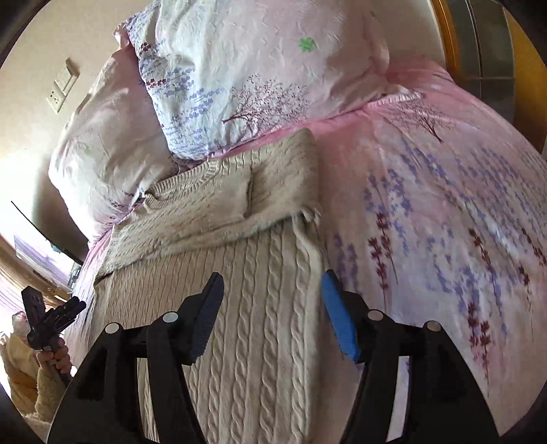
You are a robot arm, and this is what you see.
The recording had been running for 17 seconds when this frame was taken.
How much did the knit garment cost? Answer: The photo can't show what the knit garment cost.
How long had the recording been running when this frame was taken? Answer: It had been running for 17 seconds.
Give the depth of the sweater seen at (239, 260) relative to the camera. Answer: 20.2 cm.
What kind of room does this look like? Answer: It looks like a bedroom.
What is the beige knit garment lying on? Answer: A bed with floral bedding
